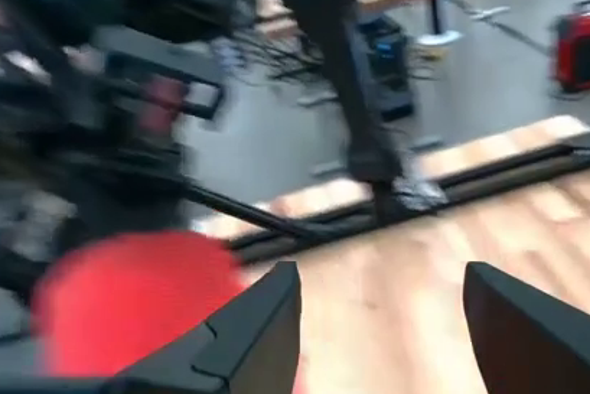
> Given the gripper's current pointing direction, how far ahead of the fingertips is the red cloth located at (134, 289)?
Close to 0.085 meters.
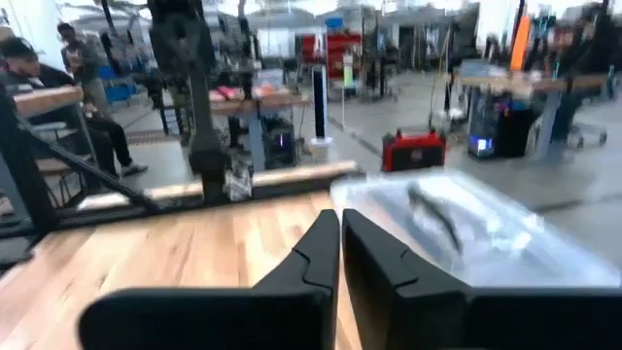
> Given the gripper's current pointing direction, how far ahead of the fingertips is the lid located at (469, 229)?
Close to 0.187 meters.
